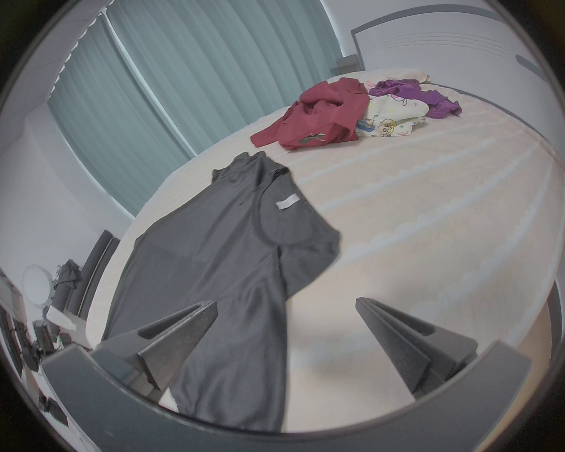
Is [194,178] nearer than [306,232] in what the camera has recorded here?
No

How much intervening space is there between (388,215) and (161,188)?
1.44 metres

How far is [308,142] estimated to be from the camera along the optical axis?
29.3cm

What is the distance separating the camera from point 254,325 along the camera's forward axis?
0.13 m

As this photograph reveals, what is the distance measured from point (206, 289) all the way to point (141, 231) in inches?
25.23

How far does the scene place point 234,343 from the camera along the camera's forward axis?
122mm

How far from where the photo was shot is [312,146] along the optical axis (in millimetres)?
317

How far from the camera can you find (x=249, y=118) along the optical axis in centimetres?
128.1

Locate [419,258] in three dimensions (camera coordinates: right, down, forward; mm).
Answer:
(125, 29, 108)

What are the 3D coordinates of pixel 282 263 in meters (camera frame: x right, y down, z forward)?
(0.000, 0.041, 0.164)

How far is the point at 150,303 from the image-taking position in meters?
0.21

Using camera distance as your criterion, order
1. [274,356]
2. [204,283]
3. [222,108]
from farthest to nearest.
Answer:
[222,108]
[204,283]
[274,356]

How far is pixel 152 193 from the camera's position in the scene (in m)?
1.68

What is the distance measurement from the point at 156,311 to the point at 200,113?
1.68 metres

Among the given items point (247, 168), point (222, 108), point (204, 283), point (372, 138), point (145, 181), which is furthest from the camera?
point (145, 181)

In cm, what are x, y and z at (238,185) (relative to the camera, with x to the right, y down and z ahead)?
(-9.7, -8.8, 32.1)

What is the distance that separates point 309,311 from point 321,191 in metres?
0.16

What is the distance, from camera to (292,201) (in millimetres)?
221

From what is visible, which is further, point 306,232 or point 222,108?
point 222,108

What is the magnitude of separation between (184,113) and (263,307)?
1.80 m

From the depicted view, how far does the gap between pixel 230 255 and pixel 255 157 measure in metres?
0.27

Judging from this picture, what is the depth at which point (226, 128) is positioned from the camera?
1317mm

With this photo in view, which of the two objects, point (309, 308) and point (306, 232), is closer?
point (309, 308)
